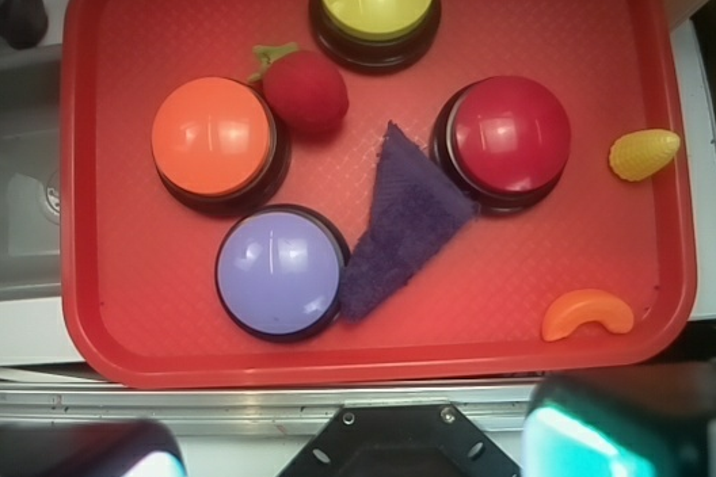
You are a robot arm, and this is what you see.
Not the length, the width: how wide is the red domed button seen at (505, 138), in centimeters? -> That'd be about 7.3 centimeters.
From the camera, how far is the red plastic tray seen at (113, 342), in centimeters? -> The camera is 28.1 centimeters from the red plastic tray seen at (113, 342).
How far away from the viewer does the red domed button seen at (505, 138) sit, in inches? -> I'd say 10.2 inches.
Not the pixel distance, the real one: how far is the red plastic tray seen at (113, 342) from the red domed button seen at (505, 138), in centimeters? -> approx 27.3 centimeters
